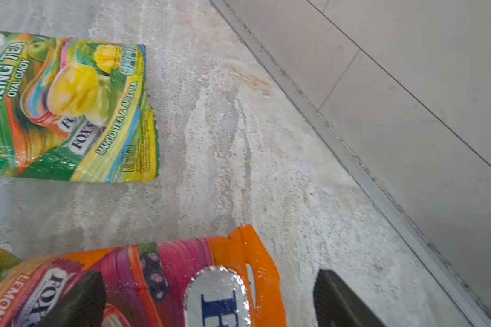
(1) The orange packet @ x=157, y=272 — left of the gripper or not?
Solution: yep
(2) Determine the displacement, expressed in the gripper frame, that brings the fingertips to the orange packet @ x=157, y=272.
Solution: left 2.6 cm, then down 5.3 cm, then forward 4.6 cm
